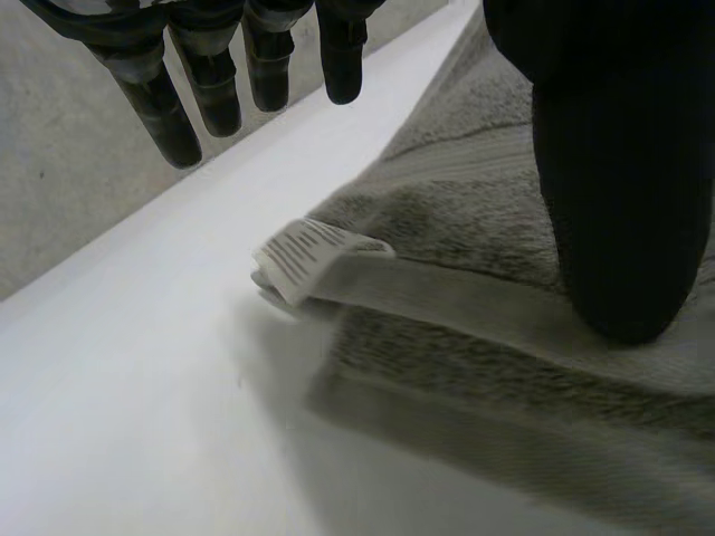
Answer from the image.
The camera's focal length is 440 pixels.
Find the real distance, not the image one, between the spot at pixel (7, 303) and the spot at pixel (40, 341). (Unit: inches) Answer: 9.1 in
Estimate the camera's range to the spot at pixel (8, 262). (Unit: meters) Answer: 0.556 m
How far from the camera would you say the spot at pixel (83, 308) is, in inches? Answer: 15.2 in
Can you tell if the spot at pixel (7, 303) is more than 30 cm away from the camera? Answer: yes
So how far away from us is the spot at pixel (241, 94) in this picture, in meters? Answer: 0.641 m
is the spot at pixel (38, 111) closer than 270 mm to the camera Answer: no
